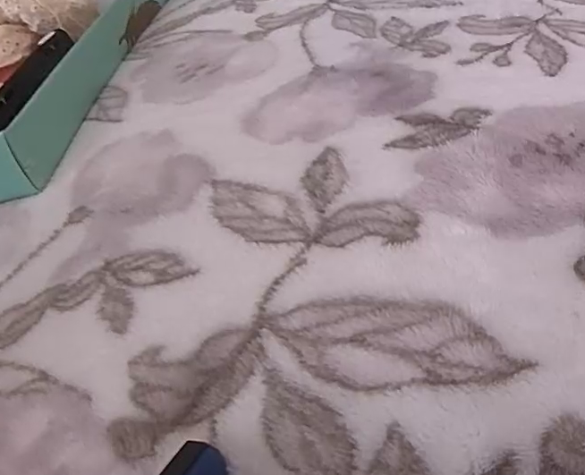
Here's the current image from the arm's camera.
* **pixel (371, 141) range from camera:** 176 mm
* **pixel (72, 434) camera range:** 127 mm
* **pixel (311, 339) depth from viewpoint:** 129 mm
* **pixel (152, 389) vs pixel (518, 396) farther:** pixel (152, 389)
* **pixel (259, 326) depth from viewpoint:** 136 mm
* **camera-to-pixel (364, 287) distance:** 136 mm
